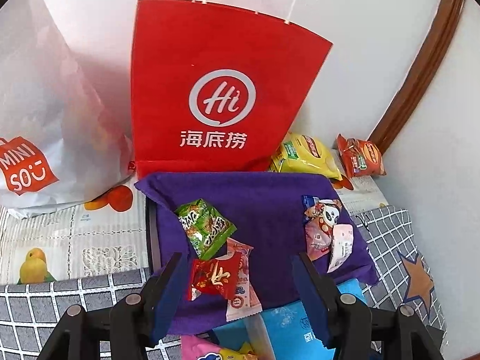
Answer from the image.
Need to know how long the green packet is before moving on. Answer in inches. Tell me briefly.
Around 3.0 inches, longest side.
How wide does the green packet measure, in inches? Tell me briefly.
About 2.1 inches.
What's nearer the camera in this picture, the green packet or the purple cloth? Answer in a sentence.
The green packet is closer.
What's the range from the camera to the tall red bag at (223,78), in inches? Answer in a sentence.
The camera is 8.7 inches from the tall red bag at (223,78).
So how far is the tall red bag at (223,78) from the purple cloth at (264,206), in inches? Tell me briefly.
8.3 inches or so.
